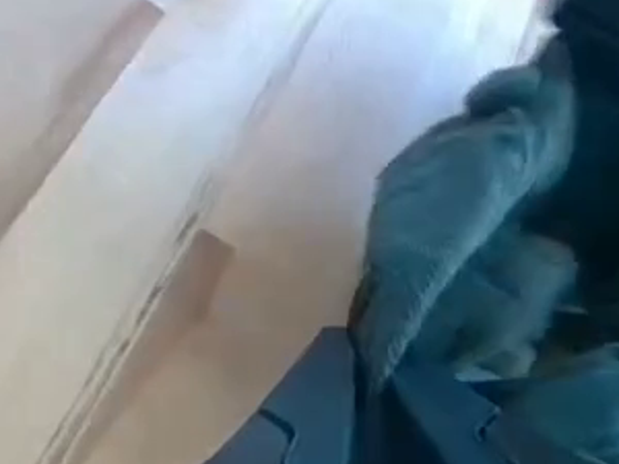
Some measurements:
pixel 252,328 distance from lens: 20cm
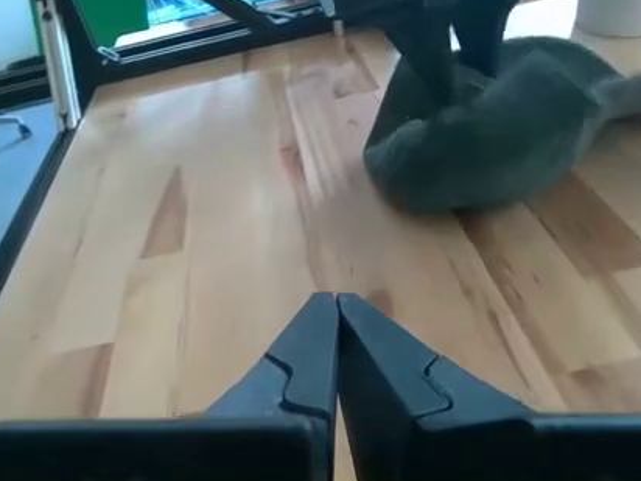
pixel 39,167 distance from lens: 48cm
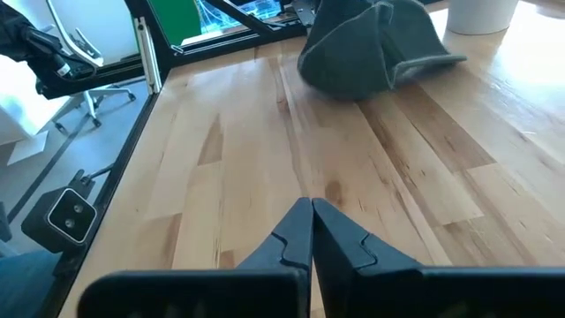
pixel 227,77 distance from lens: 53cm
